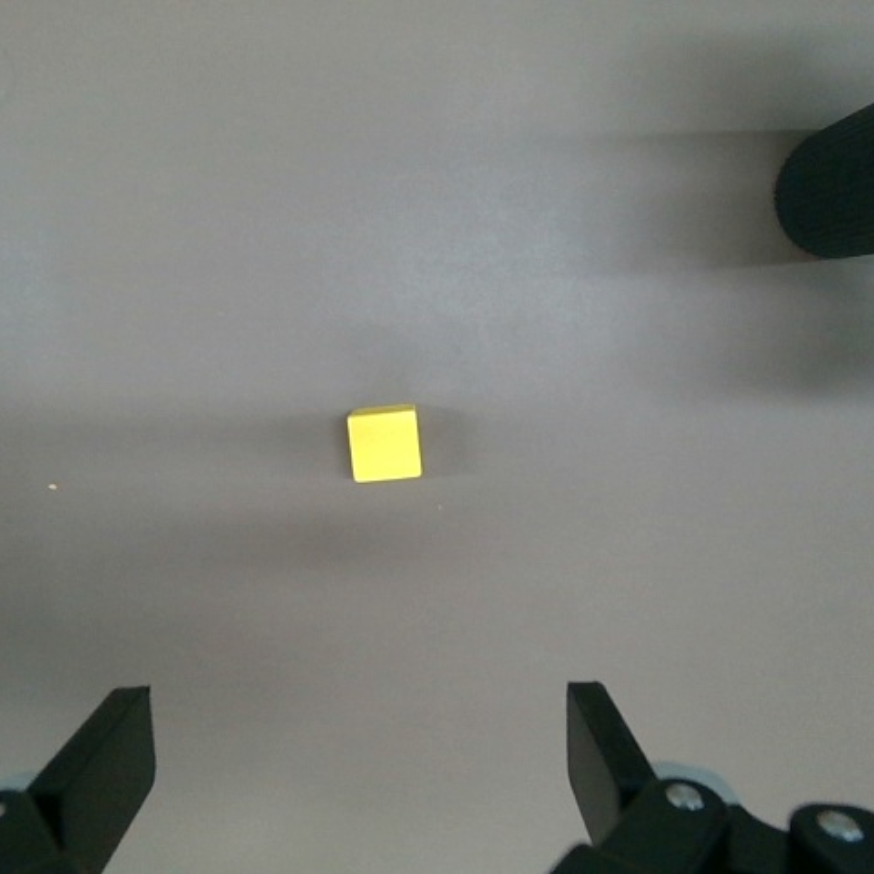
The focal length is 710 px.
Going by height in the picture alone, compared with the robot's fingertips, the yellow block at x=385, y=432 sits higher.
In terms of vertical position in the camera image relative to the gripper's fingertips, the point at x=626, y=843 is further down.
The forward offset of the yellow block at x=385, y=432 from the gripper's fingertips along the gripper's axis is 351 mm.
